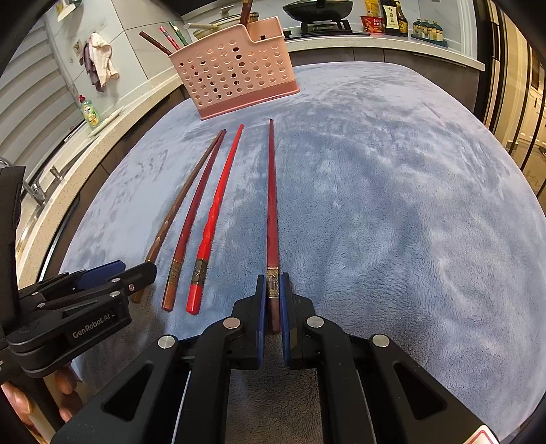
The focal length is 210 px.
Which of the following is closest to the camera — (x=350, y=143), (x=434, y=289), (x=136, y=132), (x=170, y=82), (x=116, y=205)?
(x=434, y=289)

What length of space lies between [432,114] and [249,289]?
0.957 ft

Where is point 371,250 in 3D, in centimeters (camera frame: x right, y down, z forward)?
(5.9, 1.3, 11.9)

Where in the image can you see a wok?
(317, 8)

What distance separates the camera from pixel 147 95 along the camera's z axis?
555 mm

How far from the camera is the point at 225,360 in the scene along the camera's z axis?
6.1 cm

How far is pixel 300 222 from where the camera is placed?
14.5cm

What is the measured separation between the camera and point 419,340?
0.263ft

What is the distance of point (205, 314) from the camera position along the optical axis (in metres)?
0.124

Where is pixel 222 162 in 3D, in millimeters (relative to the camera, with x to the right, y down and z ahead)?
(-57, -73, 219)

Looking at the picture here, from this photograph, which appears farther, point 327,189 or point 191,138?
point 191,138

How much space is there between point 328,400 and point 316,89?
0.371 metres

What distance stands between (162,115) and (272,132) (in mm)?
596

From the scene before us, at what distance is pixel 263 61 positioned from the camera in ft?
0.816

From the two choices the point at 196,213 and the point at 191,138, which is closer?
the point at 196,213

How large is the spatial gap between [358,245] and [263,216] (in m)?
0.072

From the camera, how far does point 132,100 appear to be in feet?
2.211

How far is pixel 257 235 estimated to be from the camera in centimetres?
14.9

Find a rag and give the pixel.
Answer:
(101, 59)

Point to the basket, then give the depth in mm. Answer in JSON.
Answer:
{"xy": [235, 71], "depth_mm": 259}
